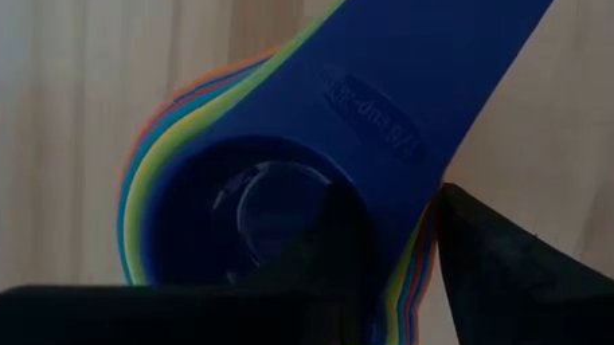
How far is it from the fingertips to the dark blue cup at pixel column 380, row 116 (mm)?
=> The gap is 37 millimeters.
